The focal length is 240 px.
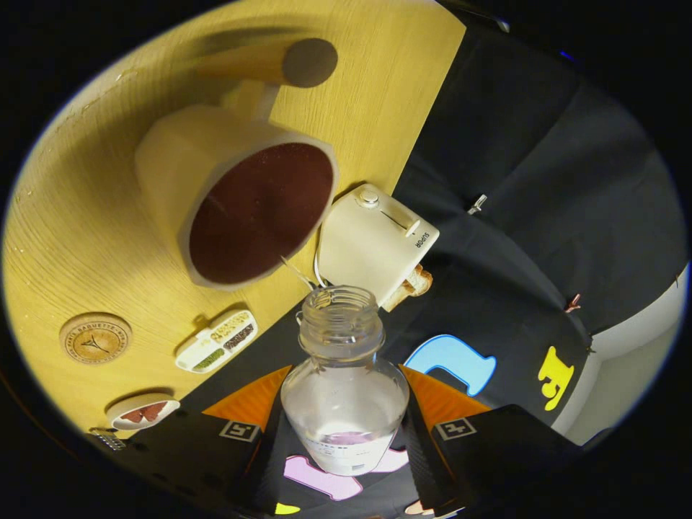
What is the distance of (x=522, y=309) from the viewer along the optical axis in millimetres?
708

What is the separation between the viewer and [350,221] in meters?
0.349

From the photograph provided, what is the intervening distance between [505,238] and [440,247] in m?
0.312

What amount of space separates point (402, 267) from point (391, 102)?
287 mm

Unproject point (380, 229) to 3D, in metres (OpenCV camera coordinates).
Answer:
(0.049, -0.050, 0.338)

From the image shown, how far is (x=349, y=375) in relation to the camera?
9.1cm

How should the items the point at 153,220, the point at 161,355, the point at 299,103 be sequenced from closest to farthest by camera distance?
the point at 153,220 → the point at 299,103 → the point at 161,355

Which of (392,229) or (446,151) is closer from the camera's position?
(392,229)

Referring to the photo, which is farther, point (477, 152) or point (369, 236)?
point (477, 152)

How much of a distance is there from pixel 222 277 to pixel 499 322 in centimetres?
84.7

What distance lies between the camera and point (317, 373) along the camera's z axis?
9.4cm

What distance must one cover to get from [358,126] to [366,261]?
0.227 m

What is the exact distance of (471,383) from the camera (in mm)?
532

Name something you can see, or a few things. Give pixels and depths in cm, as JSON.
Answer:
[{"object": "bottle", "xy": [344, 404], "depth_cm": 8.5}]

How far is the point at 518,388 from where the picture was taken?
52.3 cm

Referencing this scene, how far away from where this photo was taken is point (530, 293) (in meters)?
0.765

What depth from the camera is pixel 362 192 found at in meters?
0.379

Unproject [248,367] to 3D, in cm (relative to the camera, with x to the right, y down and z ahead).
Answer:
(-24.3, 30.2, 49.0)
